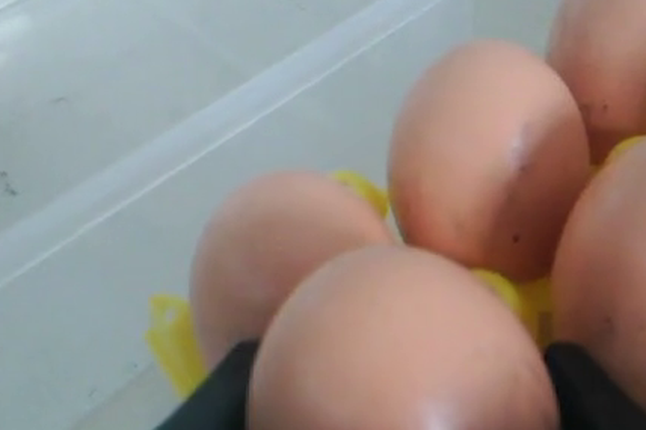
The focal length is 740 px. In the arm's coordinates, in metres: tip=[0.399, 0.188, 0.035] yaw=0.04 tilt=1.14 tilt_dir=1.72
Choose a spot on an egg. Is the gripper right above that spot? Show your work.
Egg: at (402, 426)
Spot straight below the gripper: (407, 398)
Gap right in the image ~ 0.005 m
Gap up in the image ~ -0.020 m
Image right, in the arm's axes = (cos(yaw), sin(yaw)) = (cos(0.04), sin(0.04)) = (0.999, 0.040)
Image up, in the arm's axes = (-sin(yaw), cos(yaw)) = (-0.040, 0.999)
Move = gap right * image right + gap up * image up = 0.005 * (0.999, 0.040) + (-0.020) * (-0.040, 0.999) = (0.006, -0.020) m
New position = tip + move = (0.399, 0.188) + (0.006, -0.020) = (0.405, 0.168) m
Distance to move = sqrt(0.006**2 + (-0.020)**2) = 0.021 m
Lined up (within 0.02 m)? 0.021 >= 0.02, so no
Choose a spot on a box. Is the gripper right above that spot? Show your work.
Box: at (157, 35)
Spot straight below the gripper: (407, 398)
Gap right in the image ~ -0.118 m
Gap up in the image ~ 0.208 m
Image right, in the arm's axes = (cos(yaw), sin(yaw)) = (cos(0.04), sin(0.04)) = (0.999, 0.040)
Image up, in the arm's axes = (-sin(yaw), cos(yaw)) = (-0.040, 0.999)
Move = gap right * image right + gap up * image up = -0.118 * (0.999, 0.040) + 0.208 * (-0.040, 0.999) = (-0.126, 0.203) m
New position = tip + move = (0.399, 0.188) + (-0.126, 0.203) = (0.273, 0.391) m
Distance to move = sqrt((-0.126)**2 + 0.203**2) = 0.239 m
Lined up (within 0.02 m)? 0.239 >= 0.02, so no
